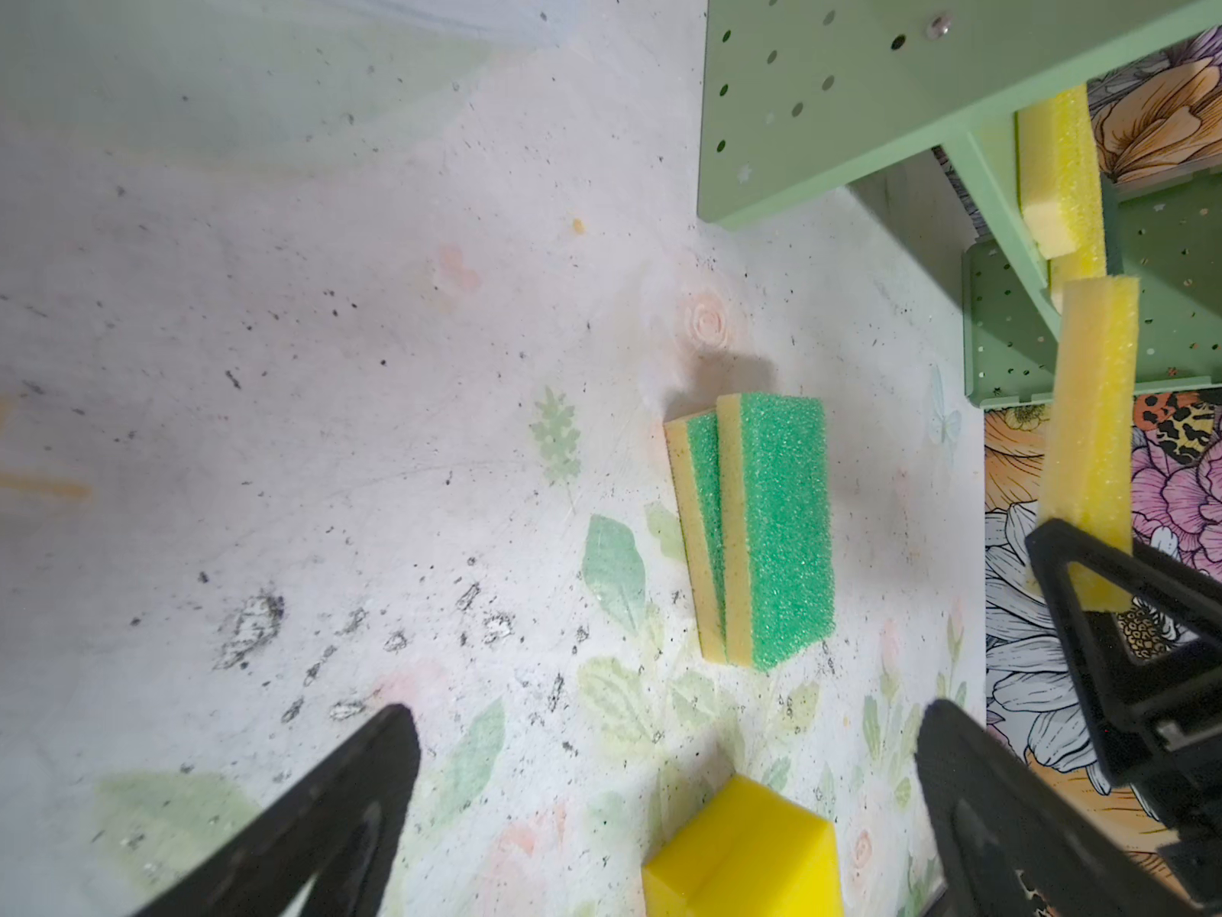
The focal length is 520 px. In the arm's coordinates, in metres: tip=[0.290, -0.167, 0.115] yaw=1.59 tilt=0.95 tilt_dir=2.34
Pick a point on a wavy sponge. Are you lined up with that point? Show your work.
Wavy sponge: pixel (774, 428)
Going straight down, the gripper lands at: (433, 640)
Error right in the picture: about 0.134 m
Error up in the picture: about 0.074 m
Picture right, in the arm's axes = (cos(yaw), sin(yaw)) = (cos(1.59), sin(1.59)) = (-0.019, 1.000)
Picture up, in the arm's axes = (-sin(yaw), cos(yaw)) = (-1.000, -0.019)
Move = error right * picture right + error up * picture up = 0.134 * (-0.019, 1.000) + 0.074 * (-1.000, -0.019) = (-0.077, 0.133) m
New position = tip + move = (0.290, -0.167) + (-0.077, 0.133) = (0.213, -0.034) m
Length of the move = sqrt((-0.077)^2 + 0.133^2) = 0.154 m
Lined up (within 0.02 m)? 0.154 >= 0.02, so no
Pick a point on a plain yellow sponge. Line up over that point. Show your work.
Plain yellow sponge: pixel (1053, 125)
Going straight down, the gripper lands at: (433, 640)
Error right in the picture: about 0.225 m
Error up in the picture: about 0.212 m
Picture right, in the arm's axes = (cos(yaw), sin(yaw)) = (cos(1.59), sin(1.59)) = (-0.019, 1.000)
Picture up, in the arm's axes = (-sin(yaw), cos(yaw)) = (-1.000, -0.019)
Move = error right * picture right + error up * picture up = 0.225 * (-0.019, 1.000) + 0.212 * (-1.000, -0.019) = (-0.216, 0.221) m
New position = tip + move = (0.290, -0.167) + (-0.216, 0.221) = (0.074, 0.054) m
Length of the move = sqrt((-0.216)^2 + 0.221^2) = 0.309 m
Lined up before moving (within 0.02 m)? 0.309 >= 0.02, so no
